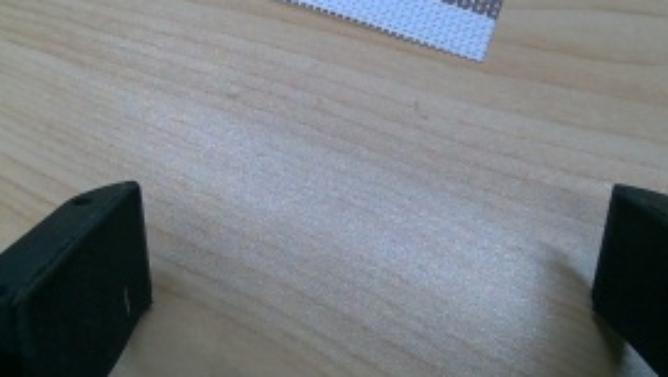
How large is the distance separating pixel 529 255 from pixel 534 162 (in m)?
0.02

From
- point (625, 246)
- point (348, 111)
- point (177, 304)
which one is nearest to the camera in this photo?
point (625, 246)

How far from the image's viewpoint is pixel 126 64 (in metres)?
0.12

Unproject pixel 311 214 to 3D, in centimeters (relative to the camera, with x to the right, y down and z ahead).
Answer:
(-0.5, 0.5, 10.9)

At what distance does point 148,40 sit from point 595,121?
107 millimetres

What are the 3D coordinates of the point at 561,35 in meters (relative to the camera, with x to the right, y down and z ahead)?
(0.056, -0.038, 0.131)

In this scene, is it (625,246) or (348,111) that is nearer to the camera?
(625,246)

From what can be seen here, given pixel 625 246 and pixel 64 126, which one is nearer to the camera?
pixel 625 246

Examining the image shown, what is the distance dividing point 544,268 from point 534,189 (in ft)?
0.06

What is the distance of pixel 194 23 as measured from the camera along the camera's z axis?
131 millimetres

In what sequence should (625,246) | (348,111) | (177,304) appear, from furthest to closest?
(348,111)
(177,304)
(625,246)

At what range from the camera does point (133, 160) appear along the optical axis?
0.11m

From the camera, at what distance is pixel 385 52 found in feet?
0.42

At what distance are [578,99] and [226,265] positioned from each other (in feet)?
0.29

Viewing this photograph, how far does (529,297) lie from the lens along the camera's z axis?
102 millimetres

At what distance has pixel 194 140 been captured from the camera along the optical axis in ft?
0.38

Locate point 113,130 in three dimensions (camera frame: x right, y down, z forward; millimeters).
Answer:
(-49, -13, 117)

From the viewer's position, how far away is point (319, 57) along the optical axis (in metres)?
0.13

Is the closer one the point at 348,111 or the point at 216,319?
the point at 216,319

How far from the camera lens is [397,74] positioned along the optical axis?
0.12m

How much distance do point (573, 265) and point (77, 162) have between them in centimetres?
10.5

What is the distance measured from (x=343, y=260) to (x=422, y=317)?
18mm

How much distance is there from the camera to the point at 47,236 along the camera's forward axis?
6.8 cm
